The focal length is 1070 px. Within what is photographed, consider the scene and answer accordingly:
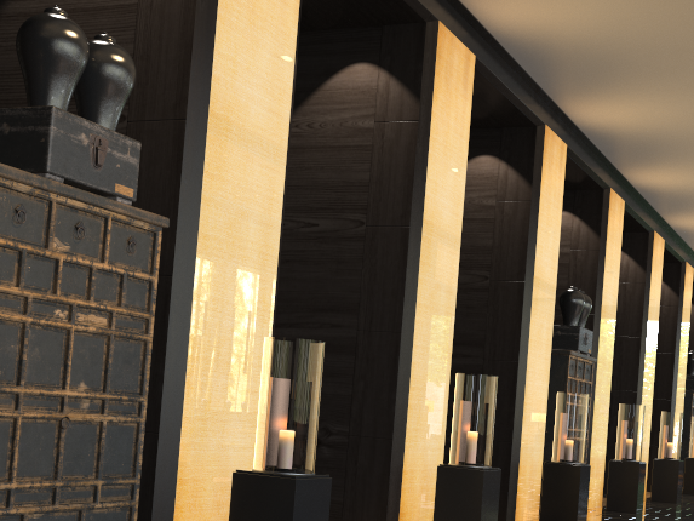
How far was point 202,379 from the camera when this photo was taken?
233 inches

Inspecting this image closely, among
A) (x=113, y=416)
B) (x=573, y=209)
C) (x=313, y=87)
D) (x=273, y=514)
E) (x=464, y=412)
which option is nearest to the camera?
(x=113, y=416)

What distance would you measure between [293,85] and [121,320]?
7.26ft

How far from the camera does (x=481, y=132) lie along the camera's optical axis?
37.9 ft

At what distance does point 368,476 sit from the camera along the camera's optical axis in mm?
8273

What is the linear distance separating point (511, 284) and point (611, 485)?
392cm

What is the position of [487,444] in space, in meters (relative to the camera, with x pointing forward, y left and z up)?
(8.36, -1.11, -1.45)

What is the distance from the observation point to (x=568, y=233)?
13.9 m

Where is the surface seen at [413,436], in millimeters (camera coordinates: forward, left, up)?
(8446, -529, -1402)

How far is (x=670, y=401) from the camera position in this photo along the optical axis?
18.6 m

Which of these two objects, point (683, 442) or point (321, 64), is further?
point (683, 442)

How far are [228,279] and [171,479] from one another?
1.17 metres

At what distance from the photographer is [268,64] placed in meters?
6.50

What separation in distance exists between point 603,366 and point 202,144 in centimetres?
920

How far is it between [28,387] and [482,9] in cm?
563

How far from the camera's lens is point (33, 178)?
4679 millimetres

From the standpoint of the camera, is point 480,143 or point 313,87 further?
point 480,143

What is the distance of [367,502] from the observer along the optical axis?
27.1 feet

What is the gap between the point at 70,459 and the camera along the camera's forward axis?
4.92m

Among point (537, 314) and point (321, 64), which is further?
point (537, 314)

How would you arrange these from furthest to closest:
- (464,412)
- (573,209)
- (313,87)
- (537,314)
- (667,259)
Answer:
(667,259) > (573,209) > (537,314) > (313,87) > (464,412)

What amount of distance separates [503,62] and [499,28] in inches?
29.9

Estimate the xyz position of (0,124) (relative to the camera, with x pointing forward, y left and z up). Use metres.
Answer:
(4.92, 1.51, 0.59)
